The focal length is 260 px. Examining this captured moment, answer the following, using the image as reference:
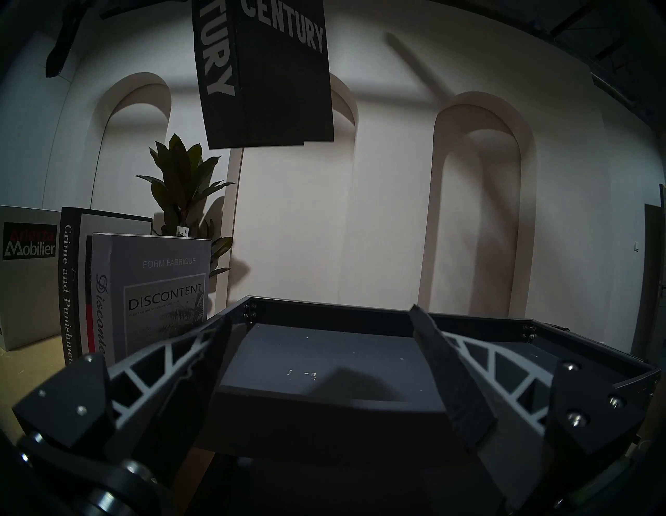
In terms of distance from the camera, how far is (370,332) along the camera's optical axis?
0.526 m

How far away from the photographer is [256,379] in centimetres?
31.5

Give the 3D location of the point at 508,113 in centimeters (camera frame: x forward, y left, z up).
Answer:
(160.5, -130.8, 106.9)

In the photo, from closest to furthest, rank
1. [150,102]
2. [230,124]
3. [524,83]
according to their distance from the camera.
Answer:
[230,124] → [524,83] → [150,102]

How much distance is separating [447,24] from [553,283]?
6.666 ft

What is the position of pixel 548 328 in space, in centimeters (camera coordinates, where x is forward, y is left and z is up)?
(48.1, -47.6, -15.0)

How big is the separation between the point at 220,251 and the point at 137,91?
1633mm

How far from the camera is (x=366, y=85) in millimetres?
1542

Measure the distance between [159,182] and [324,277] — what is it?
3.803 ft

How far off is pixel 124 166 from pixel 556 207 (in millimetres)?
3233

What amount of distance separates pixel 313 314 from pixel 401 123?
150.0 cm

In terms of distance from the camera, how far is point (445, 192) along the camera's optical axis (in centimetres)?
175.5

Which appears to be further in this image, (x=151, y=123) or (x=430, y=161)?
(x=151, y=123)

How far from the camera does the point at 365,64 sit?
5.045 ft

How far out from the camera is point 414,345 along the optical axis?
19.00 inches

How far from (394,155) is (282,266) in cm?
104.1

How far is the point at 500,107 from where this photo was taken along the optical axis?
5.264 ft

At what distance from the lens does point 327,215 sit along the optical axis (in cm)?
176.1

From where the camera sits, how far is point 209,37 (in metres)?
0.164

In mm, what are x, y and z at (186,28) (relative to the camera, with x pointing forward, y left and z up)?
(1529, 1094, 1769)

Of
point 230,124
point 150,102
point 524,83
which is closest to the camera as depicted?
point 230,124

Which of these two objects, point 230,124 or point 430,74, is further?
point 430,74

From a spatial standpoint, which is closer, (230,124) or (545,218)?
(230,124)
